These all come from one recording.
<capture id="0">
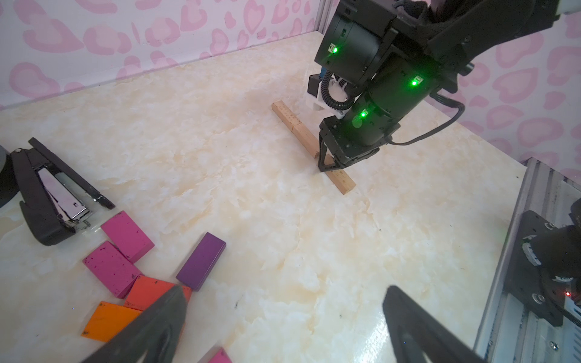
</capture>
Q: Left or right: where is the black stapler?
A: Left
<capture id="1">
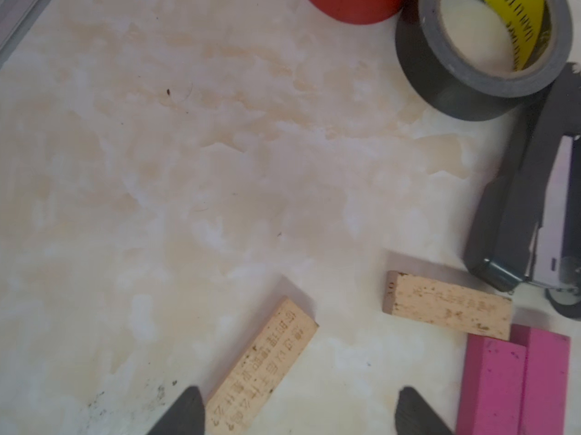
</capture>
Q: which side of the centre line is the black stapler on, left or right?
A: Right
